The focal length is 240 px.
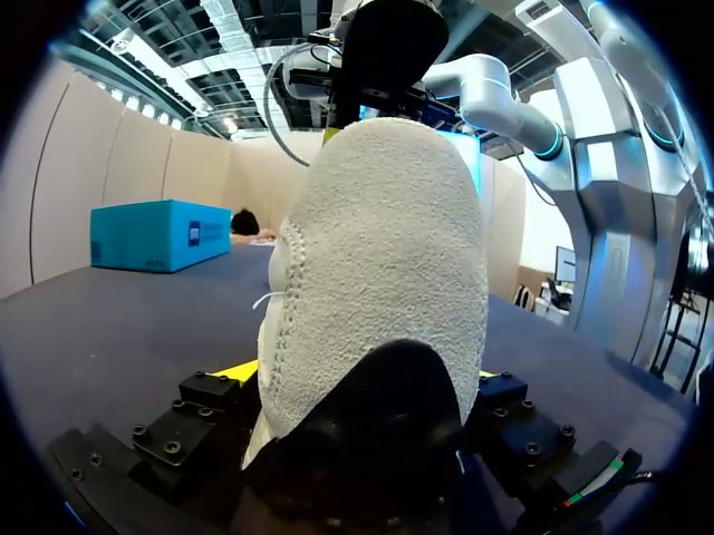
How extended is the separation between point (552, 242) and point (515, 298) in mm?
842

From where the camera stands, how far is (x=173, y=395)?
9.4 cm

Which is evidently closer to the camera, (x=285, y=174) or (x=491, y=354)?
(x=491, y=354)

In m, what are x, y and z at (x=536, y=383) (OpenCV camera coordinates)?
(0.144, 0.088, 0.131)

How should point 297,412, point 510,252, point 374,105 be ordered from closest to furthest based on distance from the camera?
point 297,412 → point 374,105 → point 510,252

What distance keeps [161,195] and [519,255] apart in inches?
165.72

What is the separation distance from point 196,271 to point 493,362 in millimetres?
499

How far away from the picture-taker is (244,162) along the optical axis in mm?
2299

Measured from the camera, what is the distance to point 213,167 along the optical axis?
2190 mm

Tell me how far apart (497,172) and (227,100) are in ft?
16.723

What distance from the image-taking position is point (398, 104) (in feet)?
0.493

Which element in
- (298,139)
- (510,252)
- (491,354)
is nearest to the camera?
(491,354)

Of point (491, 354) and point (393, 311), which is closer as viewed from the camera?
point (393, 311)

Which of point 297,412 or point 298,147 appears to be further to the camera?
point 298,147

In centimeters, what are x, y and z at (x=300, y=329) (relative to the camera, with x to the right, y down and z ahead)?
(-1.3, 1.4, 5.5)

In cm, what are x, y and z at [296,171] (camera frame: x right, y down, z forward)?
(-61.7, -107.5, 226.5)

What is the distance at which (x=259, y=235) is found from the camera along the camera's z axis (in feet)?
5.570

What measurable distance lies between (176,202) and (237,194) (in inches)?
93.95

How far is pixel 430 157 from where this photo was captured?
2.37 inches

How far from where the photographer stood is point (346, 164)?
6.0 cm

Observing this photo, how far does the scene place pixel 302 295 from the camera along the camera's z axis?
0.184 feet

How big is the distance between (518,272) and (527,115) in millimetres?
2822

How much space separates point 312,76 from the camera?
127mm
